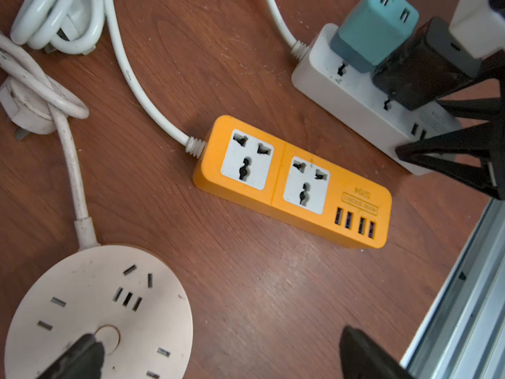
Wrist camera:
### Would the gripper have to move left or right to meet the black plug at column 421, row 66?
It's right for the black plug at column 421, row 66.

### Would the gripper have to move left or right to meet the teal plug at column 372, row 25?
It's right for the teal plug at column 372, row 25.

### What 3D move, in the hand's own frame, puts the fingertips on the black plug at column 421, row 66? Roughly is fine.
It's 14 centimetres right, 7 centimetres up and 15 centimetres forward in the gripper's frame.

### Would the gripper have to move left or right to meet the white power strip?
It's right for the white power strip.

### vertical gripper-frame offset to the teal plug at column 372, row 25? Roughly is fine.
Roughly 9 centimetres up.

